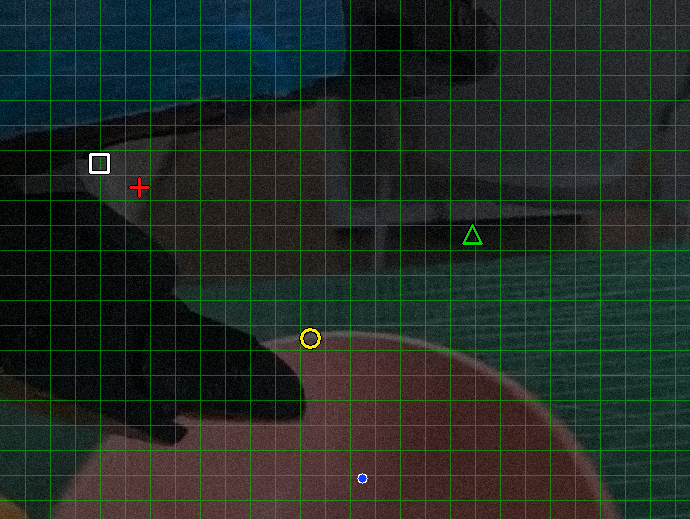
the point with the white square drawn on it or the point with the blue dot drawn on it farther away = point with the white square drawn on it
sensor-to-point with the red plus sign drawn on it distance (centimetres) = 184.2
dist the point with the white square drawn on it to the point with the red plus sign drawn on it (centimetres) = 22.6
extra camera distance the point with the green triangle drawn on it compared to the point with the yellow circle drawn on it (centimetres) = 127.4
